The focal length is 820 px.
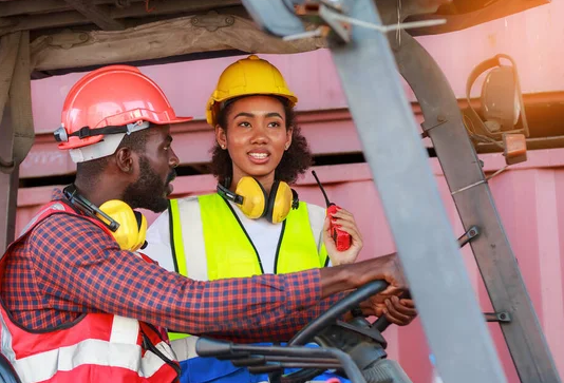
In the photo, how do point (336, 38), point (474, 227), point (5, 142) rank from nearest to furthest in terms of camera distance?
point (336, 38) < point (474, 227) < point (5, 142)

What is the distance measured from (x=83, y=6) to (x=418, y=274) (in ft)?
6.00

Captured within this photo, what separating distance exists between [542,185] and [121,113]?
2540mm

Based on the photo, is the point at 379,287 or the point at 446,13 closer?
the point at 379,287

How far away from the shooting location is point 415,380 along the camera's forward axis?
4286mm

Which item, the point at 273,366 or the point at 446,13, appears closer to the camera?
the point at 273,366

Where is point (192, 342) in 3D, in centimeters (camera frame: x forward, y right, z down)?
(308, -34, 57)

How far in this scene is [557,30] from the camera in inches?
175

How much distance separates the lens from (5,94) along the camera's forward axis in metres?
2.99

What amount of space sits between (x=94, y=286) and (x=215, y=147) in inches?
66.5

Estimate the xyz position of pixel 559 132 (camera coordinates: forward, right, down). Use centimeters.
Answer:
(461, 156, -33)

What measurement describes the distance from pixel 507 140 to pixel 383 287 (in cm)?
56

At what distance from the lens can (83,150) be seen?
262cm

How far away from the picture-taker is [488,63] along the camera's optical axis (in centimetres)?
265

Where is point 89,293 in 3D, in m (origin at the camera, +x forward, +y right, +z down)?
(2.21, -0.52, 0.28)

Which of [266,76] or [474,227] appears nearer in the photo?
[474,227]

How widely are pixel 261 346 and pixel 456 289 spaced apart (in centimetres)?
59

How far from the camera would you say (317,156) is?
477cm

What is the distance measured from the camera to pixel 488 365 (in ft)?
4.80

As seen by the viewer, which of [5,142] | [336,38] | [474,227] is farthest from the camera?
[5,142]

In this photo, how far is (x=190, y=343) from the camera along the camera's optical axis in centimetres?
307

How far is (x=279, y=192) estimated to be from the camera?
3373 mm

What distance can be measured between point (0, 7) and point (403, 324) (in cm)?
179
